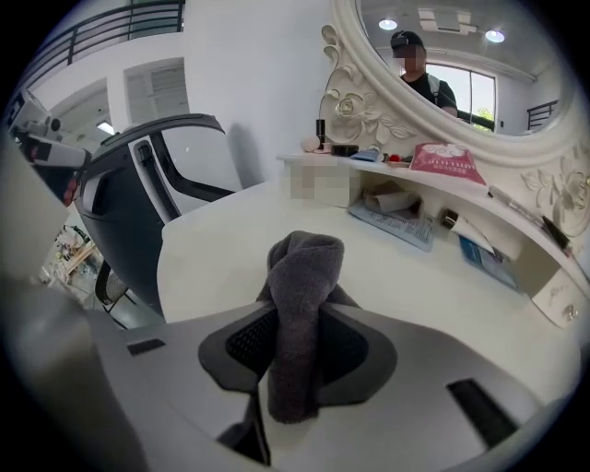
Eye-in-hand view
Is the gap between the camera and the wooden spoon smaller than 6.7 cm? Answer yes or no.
Not visible.
I need to know: is the dark grey cloth over 7 cm from the camera? Answer yes or no.
Yes.
